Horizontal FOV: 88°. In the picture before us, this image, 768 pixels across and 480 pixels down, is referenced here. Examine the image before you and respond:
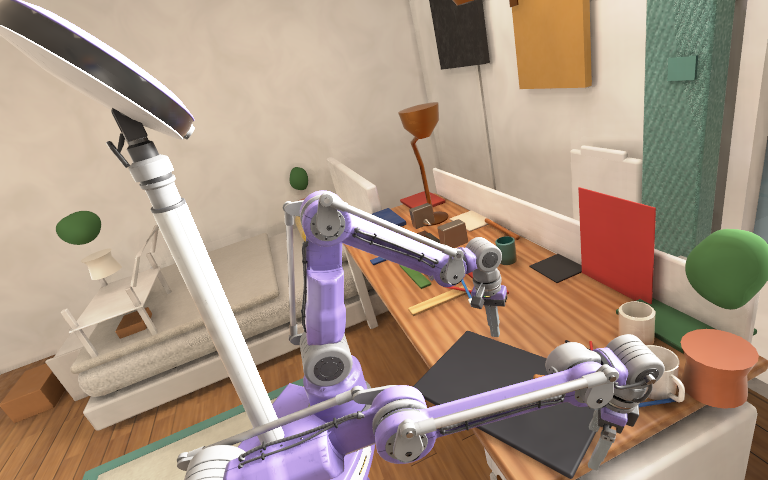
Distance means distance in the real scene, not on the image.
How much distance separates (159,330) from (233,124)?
1.82 metres

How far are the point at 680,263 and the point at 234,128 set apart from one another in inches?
129.67

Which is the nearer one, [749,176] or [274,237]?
[749,176]

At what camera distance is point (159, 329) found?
2453mm

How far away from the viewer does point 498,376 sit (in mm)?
1120

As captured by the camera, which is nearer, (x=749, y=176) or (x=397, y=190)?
(x=749, y=176)

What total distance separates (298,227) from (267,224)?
0.57m

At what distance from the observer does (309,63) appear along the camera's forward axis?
345.3cm

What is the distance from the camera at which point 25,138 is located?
2993 mm

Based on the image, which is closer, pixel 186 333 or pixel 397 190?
pixel 186 333

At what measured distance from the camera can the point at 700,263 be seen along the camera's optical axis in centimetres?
80.4

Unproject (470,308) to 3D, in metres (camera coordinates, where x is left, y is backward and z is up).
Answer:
(-0.314, -1.451, -0.249)

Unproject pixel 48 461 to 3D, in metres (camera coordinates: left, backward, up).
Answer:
(1.983, -2.361, -1.309)

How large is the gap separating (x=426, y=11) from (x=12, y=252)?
3.89 m

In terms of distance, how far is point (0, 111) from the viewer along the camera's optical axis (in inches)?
114.04

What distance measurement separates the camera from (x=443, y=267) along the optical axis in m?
0.91

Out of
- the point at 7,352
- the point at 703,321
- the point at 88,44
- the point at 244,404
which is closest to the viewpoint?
the point at 88,44

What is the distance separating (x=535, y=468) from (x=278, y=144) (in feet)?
10.78

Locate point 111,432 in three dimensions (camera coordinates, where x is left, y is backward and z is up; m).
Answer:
(1.675, -2.455, -1.183)

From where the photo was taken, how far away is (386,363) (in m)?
2.42

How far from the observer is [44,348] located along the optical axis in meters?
3.50

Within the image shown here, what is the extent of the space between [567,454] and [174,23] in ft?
11.97

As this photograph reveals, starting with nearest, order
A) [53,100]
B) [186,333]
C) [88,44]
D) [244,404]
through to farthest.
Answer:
[88,44], [244,404], [186,333], [53,100]
